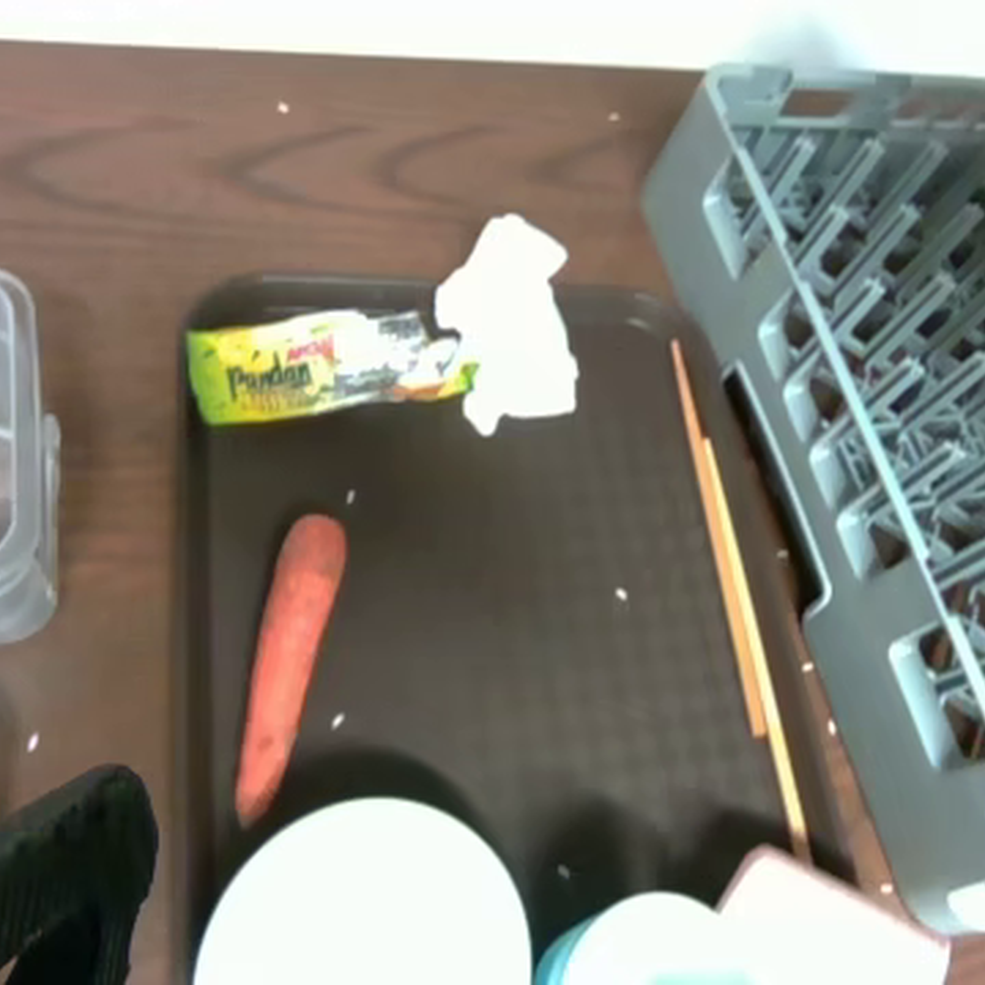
Seen from the camera, to align the gripper with the white tissue at <493, 296>, should I move the white tissue at <493, 296> left or right?
right
If your eyes travel up the frame, which of the white tissue at <493, 296> or the orange carrot at <310, 559> is the final one they meet?
the white tissue
To shrink the gap between the white tissue at <493, 296> and the orange carrot at <310, 559>, which way in the picture should the white tissue at <493, 296> be slid, left or right?
left
To keep clear of the orange carrot at <310, 559>, should the operator jog the gripper to the left or right, as seen in the camera image?
right
